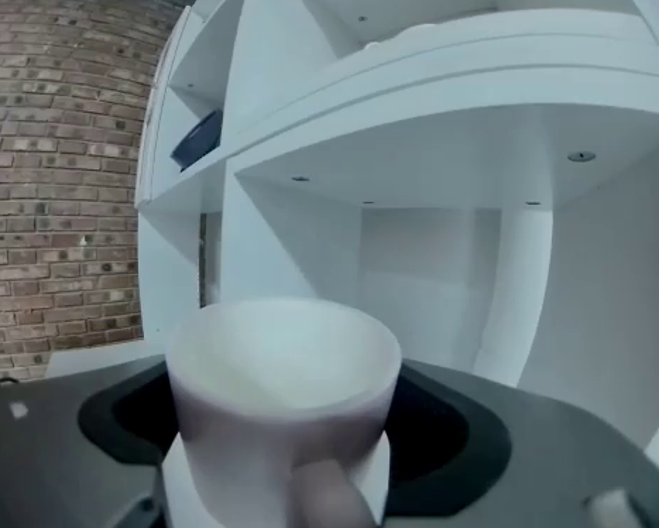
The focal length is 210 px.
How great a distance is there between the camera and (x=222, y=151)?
0.556 feet

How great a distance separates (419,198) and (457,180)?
0.084 metres

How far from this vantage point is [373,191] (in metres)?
0.224

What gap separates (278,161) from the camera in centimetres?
14.2

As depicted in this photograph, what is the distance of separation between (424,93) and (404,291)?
0.369m

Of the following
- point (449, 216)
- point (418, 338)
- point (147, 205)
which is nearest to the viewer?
point (449, 216)

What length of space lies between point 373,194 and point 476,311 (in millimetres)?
271

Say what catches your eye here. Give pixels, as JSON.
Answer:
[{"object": "white cup", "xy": [282, 410]}]

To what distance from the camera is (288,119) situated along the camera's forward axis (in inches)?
4.76

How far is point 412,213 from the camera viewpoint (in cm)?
39.0

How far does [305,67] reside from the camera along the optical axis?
208 millimetres

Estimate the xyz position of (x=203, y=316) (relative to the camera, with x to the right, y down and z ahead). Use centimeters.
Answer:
(-5.2, 2.3, 7.9)

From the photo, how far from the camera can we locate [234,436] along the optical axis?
0.155ft

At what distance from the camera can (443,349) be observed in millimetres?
368

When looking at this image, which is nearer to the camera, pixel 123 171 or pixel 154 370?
pixel 154 370

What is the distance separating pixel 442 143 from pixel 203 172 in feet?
0.788

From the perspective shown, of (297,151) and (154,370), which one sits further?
(297,151)

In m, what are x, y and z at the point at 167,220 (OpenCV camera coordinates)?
(-0.592, -0.161, 0.634)
